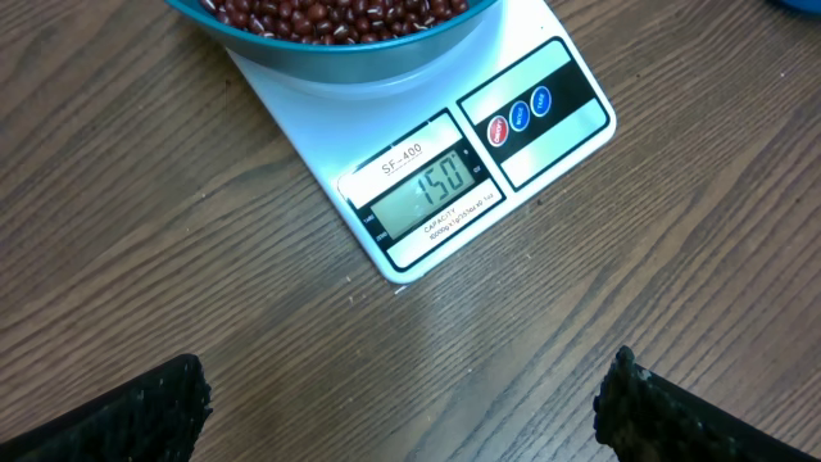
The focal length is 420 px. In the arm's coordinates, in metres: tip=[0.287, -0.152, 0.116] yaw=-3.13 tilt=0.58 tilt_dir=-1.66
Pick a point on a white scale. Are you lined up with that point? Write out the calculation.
White scale: pixel (431, 146)
Where the gripper would land: (393, 324)
Error right in the image: about 0.017 m
Error up in the image: about 0.089 m
Image right, in the arm's axes = (cos(yaw), sin(yaw)) = (cos(-3.13), sin(-3.13)) = (-1.000, -0.012)
Image up, in the arm's axes = (-sin(yaw), cos(yaw)) = (0.012, -1.000)
Move = error right * image right + error up * image up = 0.017 * (-1.000, -0.012) + 0.089 * (0.012, -1.000) = (-0.016, -0.089) m
New position = tip + move = (0.287, -0.152) + (-0.016, -0.089) = (0.271, -0.241) m
Length of the move = sqrt((-0.016)^2 + (-0.089)^2) = 0.090 m
Lined up (within 0.02 m)? 0.090 >= 0.02, so no
